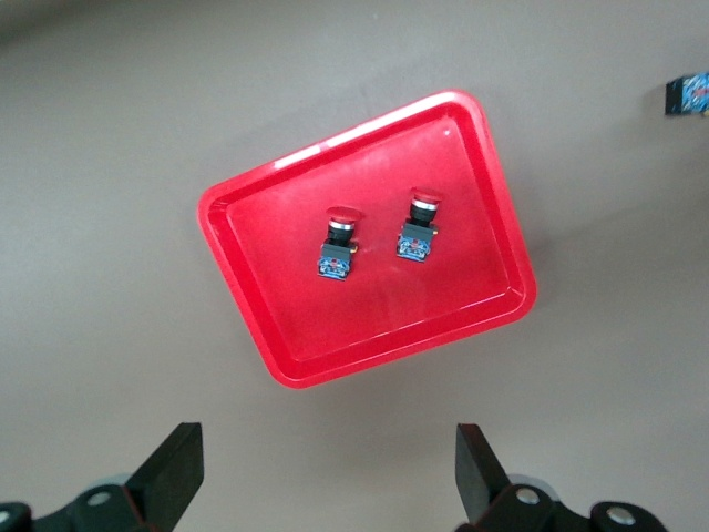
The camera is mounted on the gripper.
Operator: Guess how far the red tray at (266, 195) is from the lens. [millimeters]
Robot: 498 millimetres
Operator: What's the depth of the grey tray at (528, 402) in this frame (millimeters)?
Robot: Not in this picture
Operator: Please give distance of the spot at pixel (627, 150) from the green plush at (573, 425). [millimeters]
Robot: Green plush not visible
Operator: Quick check: how far is the spot at pixel (592, 386) from the spot at pixel (314, 108) (millimeters)?
Robot: 473 millimetres
